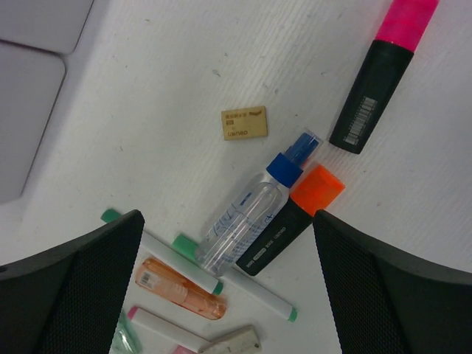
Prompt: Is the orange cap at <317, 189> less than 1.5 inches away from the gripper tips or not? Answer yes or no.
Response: no

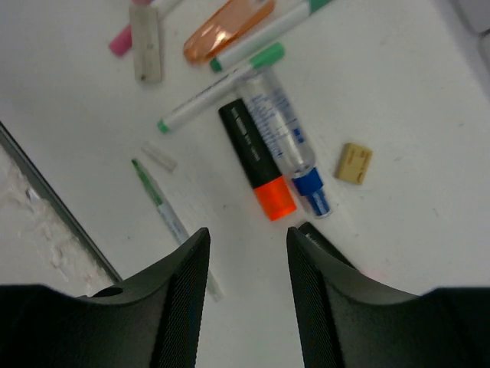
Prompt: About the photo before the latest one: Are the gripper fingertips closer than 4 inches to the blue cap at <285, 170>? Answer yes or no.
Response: yes

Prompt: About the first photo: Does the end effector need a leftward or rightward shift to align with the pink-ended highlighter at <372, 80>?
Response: right

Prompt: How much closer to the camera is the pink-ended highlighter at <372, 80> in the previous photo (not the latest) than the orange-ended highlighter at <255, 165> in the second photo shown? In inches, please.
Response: 2.5

